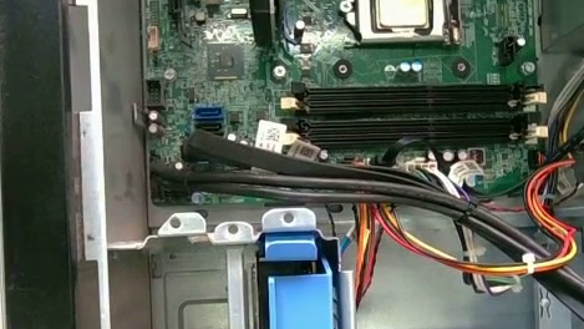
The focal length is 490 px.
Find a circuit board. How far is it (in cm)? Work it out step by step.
Location: (203, 57)
Endpoints: (145, 44), (534, 30)
Size in pixels = sqrt((534 - 145)^2 + (44 - 30)^2) = 389 px
Actual size ≈ 24.5 cm
Depth = focal length * actual size / size in pixels = 490 * 24.5 / 389 = 30.9 cm
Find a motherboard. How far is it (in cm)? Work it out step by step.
Location: (333, 42)
Endpoints: (145, 57), (536, 57)
Size in pixels = 536 - 145 = 391 px
Actual size ≈ 24.5 cm
Depth = focal length * actual size / size in pixels = 490 * 24.5 / 391 = 30.7 cm
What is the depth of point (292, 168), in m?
0.231
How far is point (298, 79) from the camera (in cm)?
30.2
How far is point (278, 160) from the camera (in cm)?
23.0
